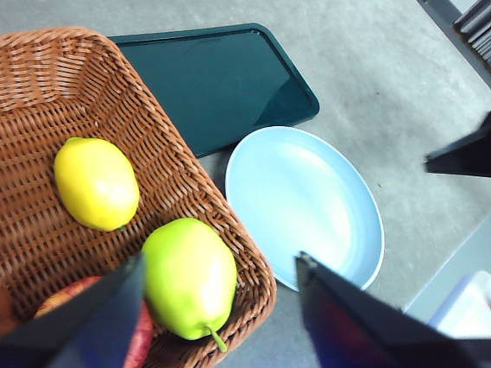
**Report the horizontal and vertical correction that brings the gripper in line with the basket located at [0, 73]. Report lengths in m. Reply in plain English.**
The alignment correction needed for the basket located at [0, 73] in the end effector's frame is 0.181 meters left and 0.044 meters up.

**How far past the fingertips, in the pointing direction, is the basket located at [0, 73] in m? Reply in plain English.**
The axial distance from the jaws to the basket located at [0, 73] is 0.228 meters.

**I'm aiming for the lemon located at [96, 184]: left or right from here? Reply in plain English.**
Aligning the TCP with the lemon located at [96, 184] requires a shift to the left.

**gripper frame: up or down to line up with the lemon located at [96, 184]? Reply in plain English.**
In the end effector's frame, pointing straight at the lemon located at [96, 184] requires the gripper to move down.

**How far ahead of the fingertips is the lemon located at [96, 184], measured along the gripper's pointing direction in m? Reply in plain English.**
Measured along the approach axis, the fingertips are short of the lemon located at [96, 184] by 0.164 meters.

